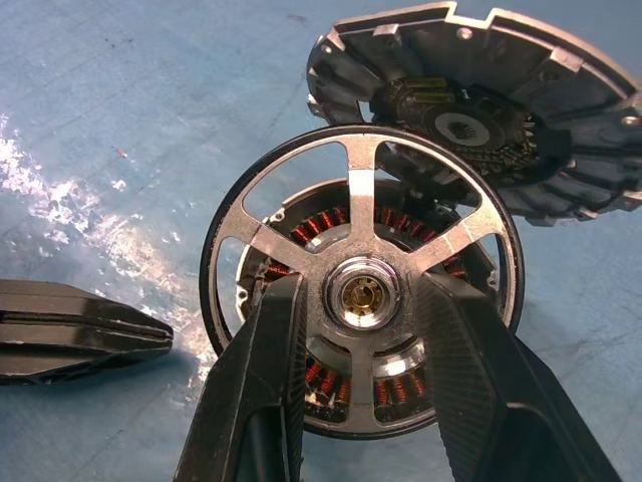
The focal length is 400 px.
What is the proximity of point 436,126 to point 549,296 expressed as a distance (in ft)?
0.403

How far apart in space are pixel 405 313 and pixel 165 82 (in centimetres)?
21.0

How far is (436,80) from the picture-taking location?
0.096 meters

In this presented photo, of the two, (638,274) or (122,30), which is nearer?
(638,274)

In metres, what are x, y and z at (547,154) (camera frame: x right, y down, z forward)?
(0.059, -0.022, 0.099)

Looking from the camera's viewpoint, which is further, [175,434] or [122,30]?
[122,30]

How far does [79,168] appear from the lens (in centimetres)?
20.4

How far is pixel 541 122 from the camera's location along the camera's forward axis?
9.3 cm

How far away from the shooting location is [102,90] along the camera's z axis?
230mm

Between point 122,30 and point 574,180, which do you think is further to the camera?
point 122,30

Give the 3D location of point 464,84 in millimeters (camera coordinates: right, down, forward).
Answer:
(35, -37, 93)

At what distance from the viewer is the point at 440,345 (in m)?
0.080

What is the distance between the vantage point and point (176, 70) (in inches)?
9.45

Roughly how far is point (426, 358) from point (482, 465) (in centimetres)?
2.5

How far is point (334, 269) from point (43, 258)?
15.2 cm

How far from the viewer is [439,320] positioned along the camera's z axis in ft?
0.266

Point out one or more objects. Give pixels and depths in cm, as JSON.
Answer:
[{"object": "spoked rotor", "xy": [359, 206], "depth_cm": 9.9}]

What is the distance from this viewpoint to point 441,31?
8.0cm
